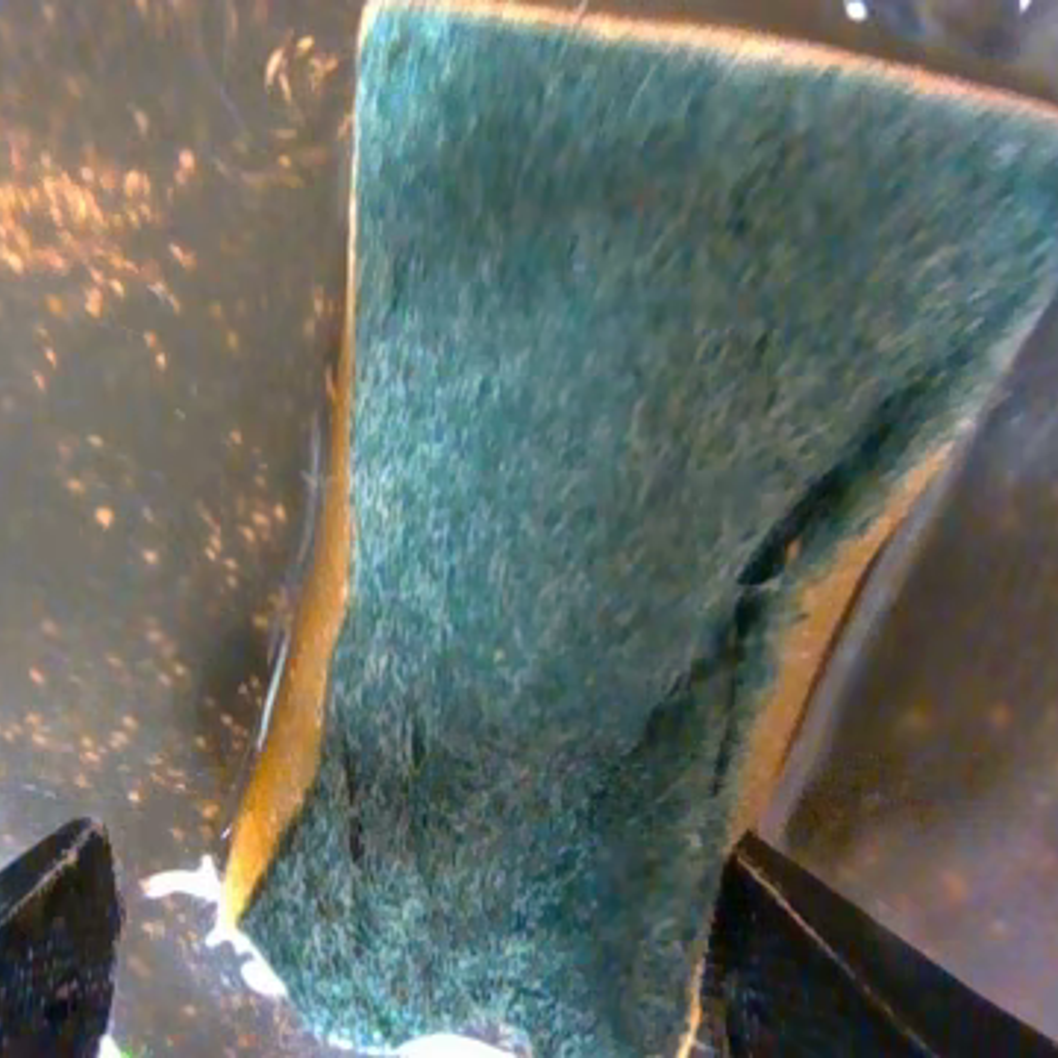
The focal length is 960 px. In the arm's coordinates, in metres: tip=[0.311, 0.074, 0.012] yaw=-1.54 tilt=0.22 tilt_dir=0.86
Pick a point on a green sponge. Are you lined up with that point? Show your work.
Green sponge: at (645, 559)
Going straight down, the gripper lands at: (409, 835)
Gap right in the image ~ 0.022 m
Gap up in the image ~ 0.031 m
Image right, in the arm's axes = (cos(yaw), sin(yaw)) = (cos(-1.54), sin(-1.54)) = (0.031, -1.000)
Image up, in the arm's axes = (-sin(yaw), cos(yaw)) = (1.000, 0.031)
Move = gap right * image right + gap up * image up = 0.022 * (0.031, -1.000) + 0.031 * (1.000, 0.031) = (0.032, -0.021) m
New position = tip + move = (0.311, 0.074) + (0.032, -0.021) = (0.343, 0.053) m
Length of the move = sqrt(0.032**2 + (-0.021)**2) = 0.038 m
Lined up (within 0.02 m)? 0.038 >= 0.02, so no
